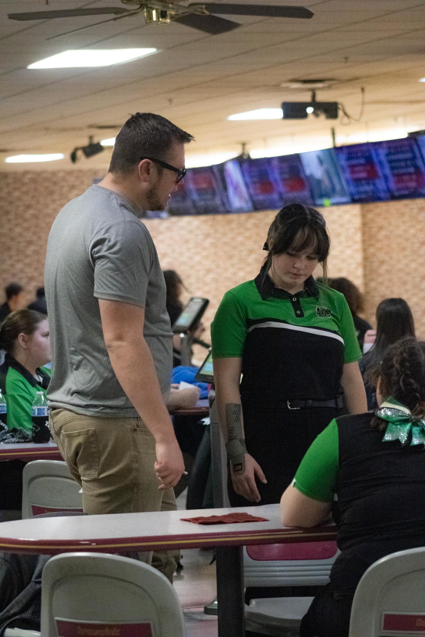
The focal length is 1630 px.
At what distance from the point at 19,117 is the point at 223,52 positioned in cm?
469

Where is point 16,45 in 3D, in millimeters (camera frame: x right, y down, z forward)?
(-1303, -1818, 10804)

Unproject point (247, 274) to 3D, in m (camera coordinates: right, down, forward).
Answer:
(0.50, -0.63, 23.26)

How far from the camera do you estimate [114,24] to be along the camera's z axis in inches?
399

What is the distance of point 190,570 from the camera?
26.1 ft

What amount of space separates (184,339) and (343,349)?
752 centimetres

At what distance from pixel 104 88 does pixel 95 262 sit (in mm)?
10077

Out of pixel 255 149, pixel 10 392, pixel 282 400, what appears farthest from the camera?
pixel 255 149

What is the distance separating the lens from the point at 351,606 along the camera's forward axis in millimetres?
3596

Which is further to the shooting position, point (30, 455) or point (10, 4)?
point (10, 4)

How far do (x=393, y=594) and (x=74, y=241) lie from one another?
1.15 metres

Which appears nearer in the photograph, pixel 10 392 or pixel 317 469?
pixel 317 469

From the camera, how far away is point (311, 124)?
1802 cm

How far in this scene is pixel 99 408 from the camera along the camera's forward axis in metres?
3.87

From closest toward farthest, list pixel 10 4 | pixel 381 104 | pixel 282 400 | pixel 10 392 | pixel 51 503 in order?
pixel 282 400 < pixel 51 503 < pixel 10 392 < pixel 10 4 < pixel 381 104

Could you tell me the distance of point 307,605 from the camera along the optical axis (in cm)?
450

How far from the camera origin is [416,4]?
9793 mm

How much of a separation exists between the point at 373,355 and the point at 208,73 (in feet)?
17.8

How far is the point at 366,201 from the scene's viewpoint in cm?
1490

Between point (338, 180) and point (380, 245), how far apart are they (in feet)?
23.2

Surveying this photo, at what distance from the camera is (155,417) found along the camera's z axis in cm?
373

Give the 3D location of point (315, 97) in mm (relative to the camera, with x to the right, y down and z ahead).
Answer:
(937, -2016, 14826)

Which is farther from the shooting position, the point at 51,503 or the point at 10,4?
the point at 10,4
